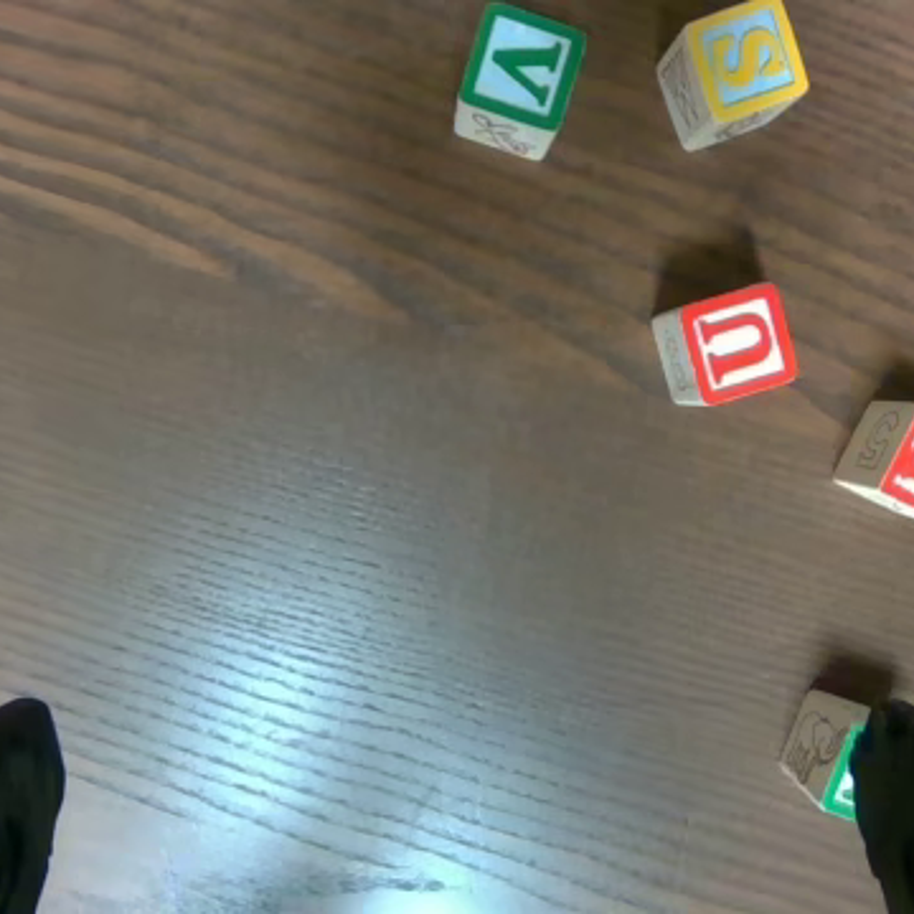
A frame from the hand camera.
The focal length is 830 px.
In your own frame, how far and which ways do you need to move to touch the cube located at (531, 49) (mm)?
23 millimeters right / 74 millimeters up / 189 millimeters forward
